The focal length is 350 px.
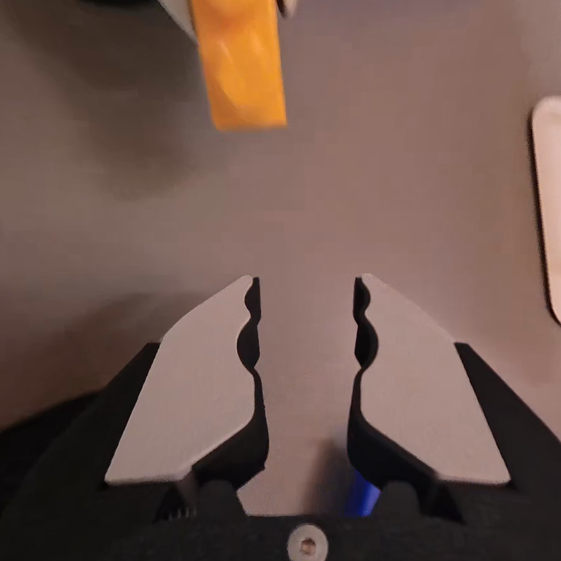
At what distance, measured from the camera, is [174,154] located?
0.946 ft

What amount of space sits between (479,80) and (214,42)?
1.009ft

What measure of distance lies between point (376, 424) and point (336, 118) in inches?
11.66

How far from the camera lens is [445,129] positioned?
1.051ft

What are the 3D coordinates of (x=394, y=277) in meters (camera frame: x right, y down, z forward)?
(0.099, -0.002, 0.293)

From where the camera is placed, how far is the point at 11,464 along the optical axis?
22.3 centimetres

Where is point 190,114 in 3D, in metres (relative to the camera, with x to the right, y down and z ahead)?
(-0.070, -0.132, 0.295)

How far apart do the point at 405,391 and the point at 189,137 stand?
275mm

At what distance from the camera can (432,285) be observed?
295 millimetres

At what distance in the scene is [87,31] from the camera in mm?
295

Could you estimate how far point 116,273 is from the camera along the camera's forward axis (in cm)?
26.9

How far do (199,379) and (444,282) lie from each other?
271mm

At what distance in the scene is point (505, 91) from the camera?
1.096 ft

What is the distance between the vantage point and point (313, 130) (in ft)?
1.00

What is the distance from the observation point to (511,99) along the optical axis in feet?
1.09

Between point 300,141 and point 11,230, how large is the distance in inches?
8.92

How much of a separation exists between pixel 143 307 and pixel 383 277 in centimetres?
19.3

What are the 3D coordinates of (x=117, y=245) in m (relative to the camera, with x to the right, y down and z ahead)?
(-0.120, -0.025, 0.273)
